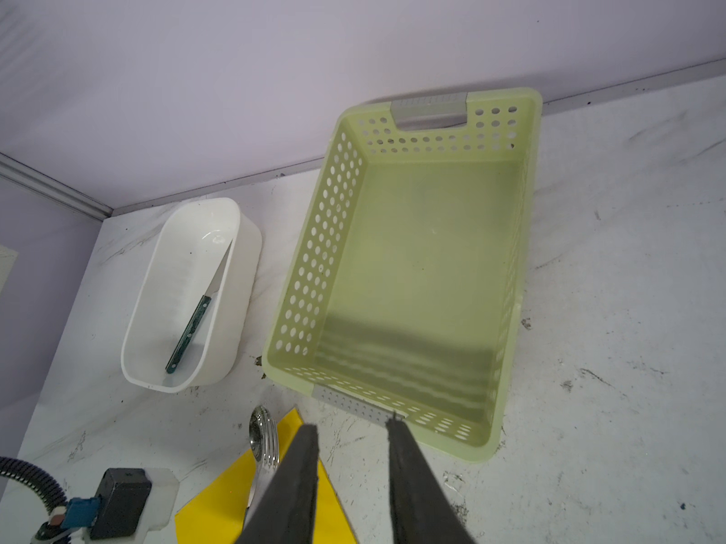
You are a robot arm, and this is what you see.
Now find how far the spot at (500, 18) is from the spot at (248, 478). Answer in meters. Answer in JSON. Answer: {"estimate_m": 0.525}
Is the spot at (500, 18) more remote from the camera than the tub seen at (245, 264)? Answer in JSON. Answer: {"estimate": false}
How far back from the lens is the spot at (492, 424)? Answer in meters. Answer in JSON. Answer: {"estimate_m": 0.216}
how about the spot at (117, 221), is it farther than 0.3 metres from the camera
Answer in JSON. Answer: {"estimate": true}
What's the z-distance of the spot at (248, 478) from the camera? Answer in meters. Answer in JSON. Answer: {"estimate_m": 0.350}
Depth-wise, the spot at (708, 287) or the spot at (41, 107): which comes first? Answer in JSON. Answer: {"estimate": "spot at (708, 287)"}
